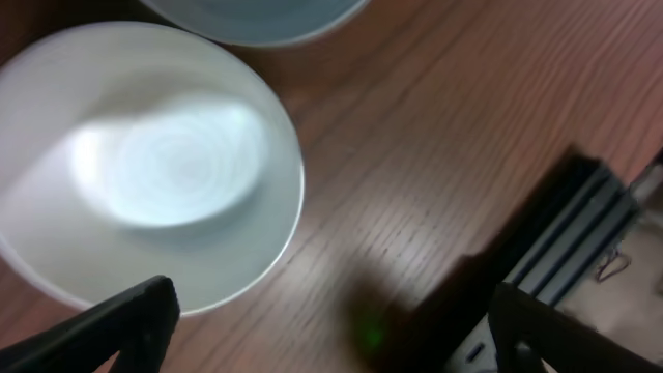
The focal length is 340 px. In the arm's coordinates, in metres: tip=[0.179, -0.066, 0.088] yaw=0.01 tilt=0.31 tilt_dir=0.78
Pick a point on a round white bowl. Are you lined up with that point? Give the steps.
Round white bowl: at (155, 165)
Where the gripper would land: (297, 230)
Offset right in the image ~ -0.068 m
Offset up in the image ~ 0.028 m
Image right, in the arm's axes = (cos(yaw), sin(yaw)) = (cos(0.01), sin(0.01)) = (1.000, 0.010)
Image up, in the arm's axes = (-sin(yaw), cos(yaw)) = (-0.010, 1.000)
Move = offset right * image right + offset up * image up = -0.068 * (1.000, 0.010) + 0.028 * (-0.010, 1.000) = (-0.068, 0.027) m
Target = tip + move = (0.179, -0.066) + (-0.068, 0.027) = (0.111, -0.039) m
Distance to move = sqrt((-0.068)**2 + 0.027**2) = 0.073 m
Lined up (within 0.02 m)? 0.073 >= 0.02, so no
